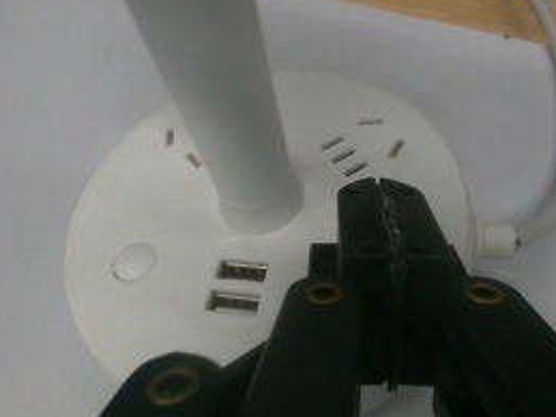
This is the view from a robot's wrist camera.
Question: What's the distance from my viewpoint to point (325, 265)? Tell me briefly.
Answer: I'd estimate 8.9 centimeters.

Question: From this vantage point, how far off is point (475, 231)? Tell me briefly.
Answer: Point (475, 231) sits about 12.3 centimeters away.

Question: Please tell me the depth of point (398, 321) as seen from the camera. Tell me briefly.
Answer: 7.6 centimeters, roughly.

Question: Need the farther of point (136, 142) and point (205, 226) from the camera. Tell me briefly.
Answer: Point (136, 142) is further away.

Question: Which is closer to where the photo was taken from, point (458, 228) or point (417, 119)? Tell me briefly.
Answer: Point (458, 228) sits closer.

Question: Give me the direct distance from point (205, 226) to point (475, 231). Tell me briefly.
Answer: They're about 7.5 centimeters apart.

